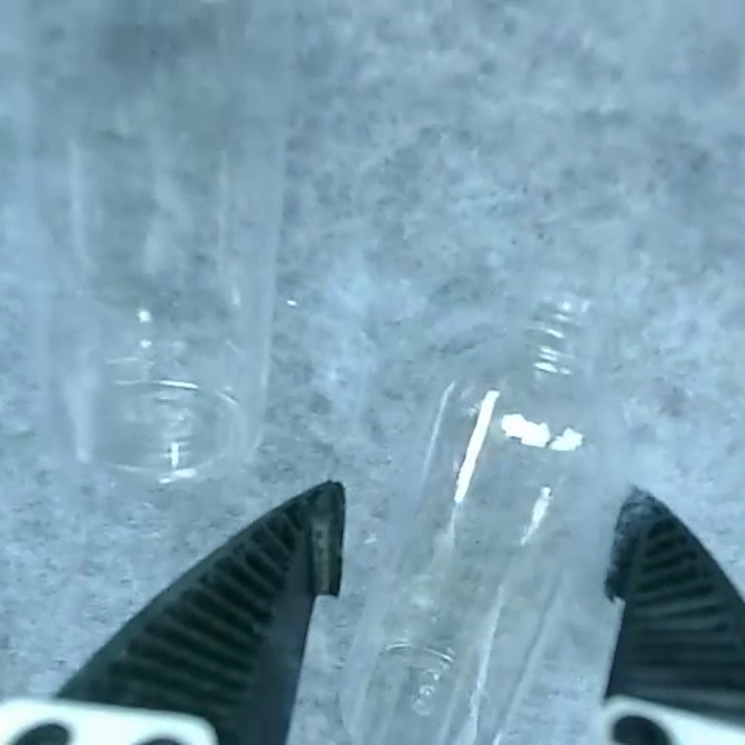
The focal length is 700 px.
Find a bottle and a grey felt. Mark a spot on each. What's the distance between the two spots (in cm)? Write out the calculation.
Bottle: pixel (157, 123), depth ≈ 13.5 cm
Grey felt: pixel (668, 151), depth ≈ 13.5 cm
Offset across the image ≈ 9.8 cm
Depth offset = 13.5 - 13.5 = 0.0 cm
Total distance = √(offset across the image² + depth offset²) = √(9.8² + 0.0²) = 9.8 cm
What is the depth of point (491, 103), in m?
0.13
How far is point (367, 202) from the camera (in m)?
0.14
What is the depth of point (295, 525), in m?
0.11
